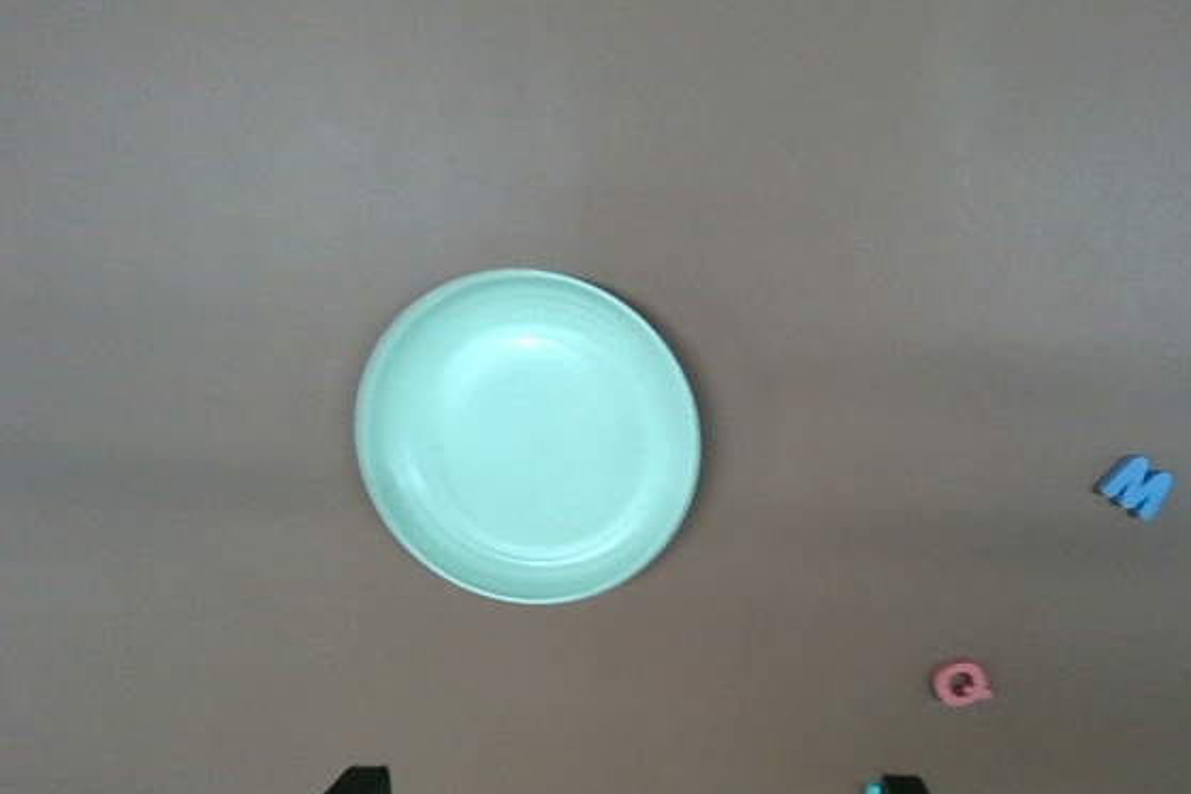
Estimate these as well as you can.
Planning a pinch grasp on the green plate: how wide is it? [metres]
0.200
How far back from the lens is the green plate? [metres]
0.504
